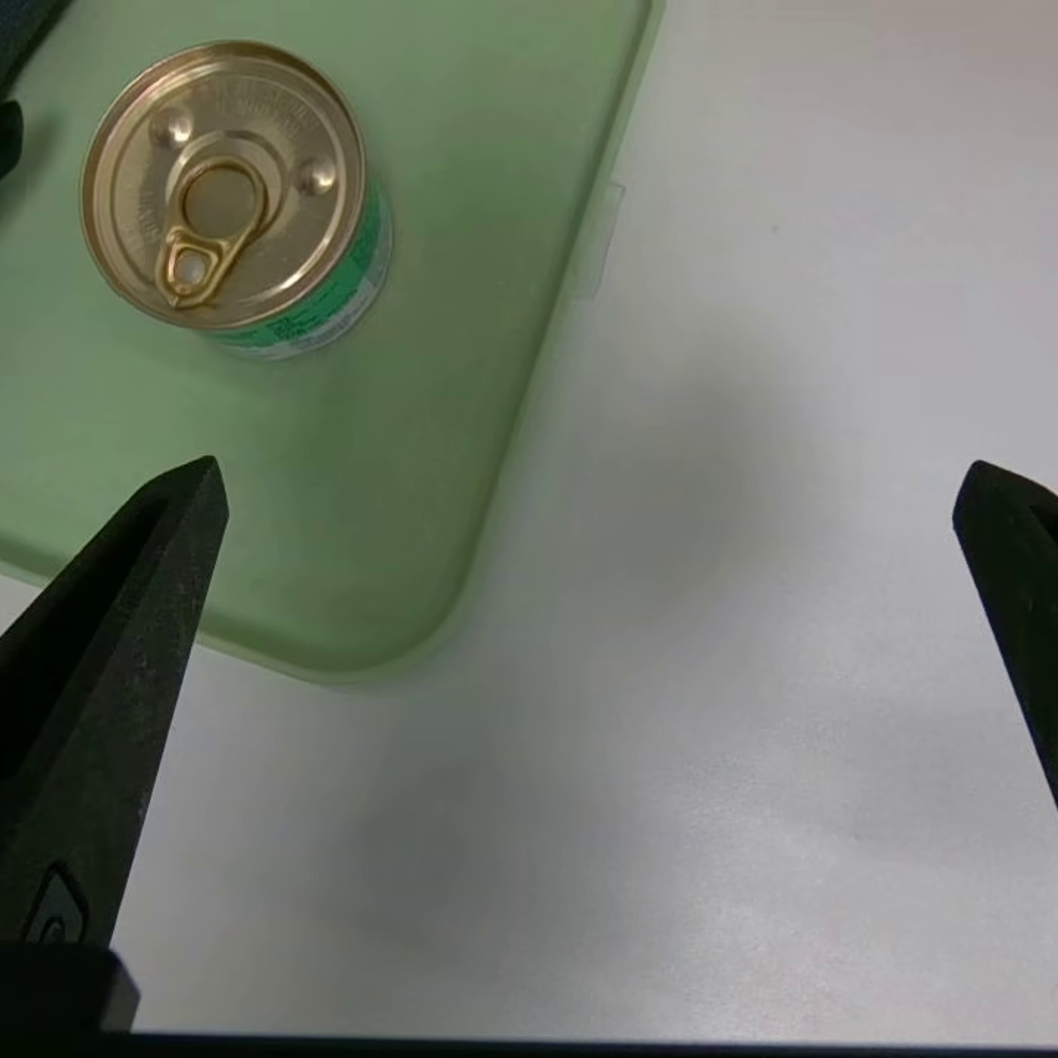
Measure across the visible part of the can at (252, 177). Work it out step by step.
True span ≈ 6.3 cm
Edges: (188, 326), (303, 62)
Apparent span = √((303 - 188)² + (326 - 62)²) = 288 px
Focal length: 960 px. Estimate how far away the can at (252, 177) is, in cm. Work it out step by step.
Distance from the camera = focal length × true span / apparent span = 960 × 6.3 / 288 = 21.0 cm
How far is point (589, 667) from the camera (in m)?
0.230
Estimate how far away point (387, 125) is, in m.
0.244
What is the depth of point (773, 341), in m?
0.231
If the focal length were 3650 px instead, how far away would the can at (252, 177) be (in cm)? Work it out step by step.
Distance from the camera = focal length × true span / apparent span = 3650 × 6.3 / 288 = 79.8 cm
